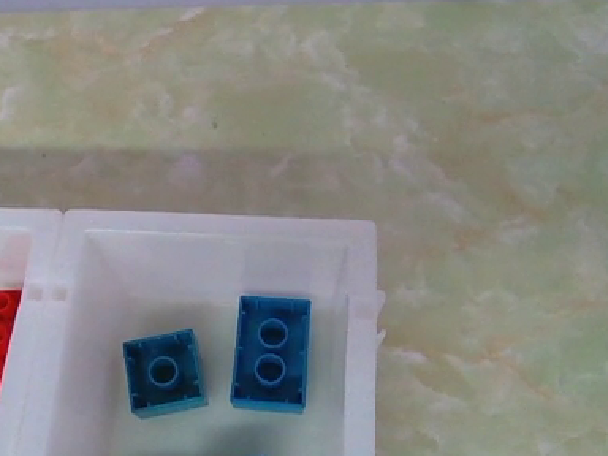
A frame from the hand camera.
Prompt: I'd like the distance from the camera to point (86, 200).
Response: 32.5 cm

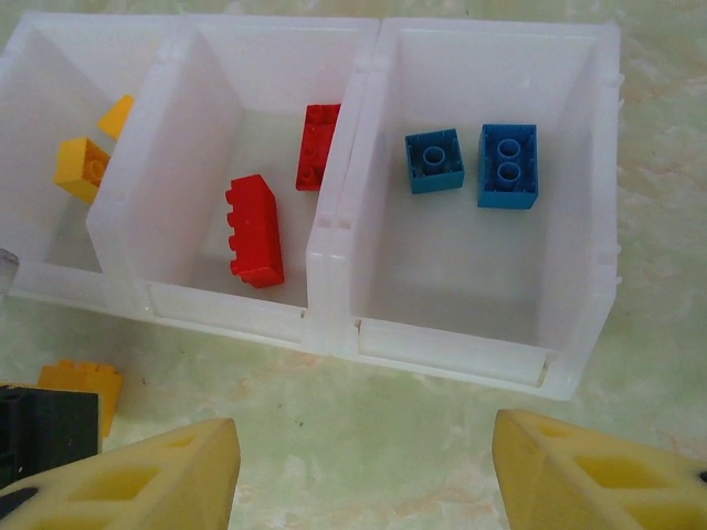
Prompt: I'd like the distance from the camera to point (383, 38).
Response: 23.0 cm

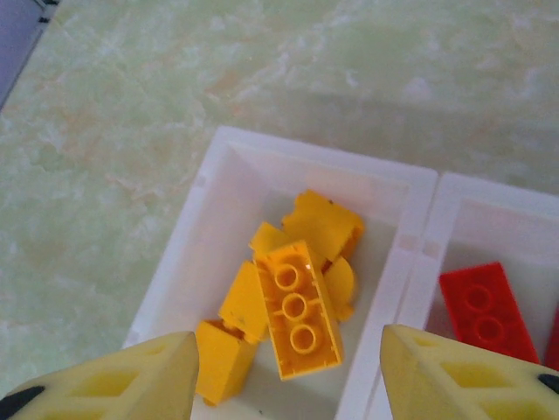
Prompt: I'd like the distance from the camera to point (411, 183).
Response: 15.2 cm

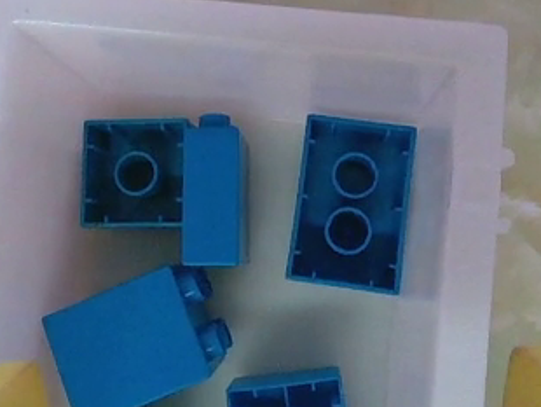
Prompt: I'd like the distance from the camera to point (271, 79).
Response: 16.9 cm

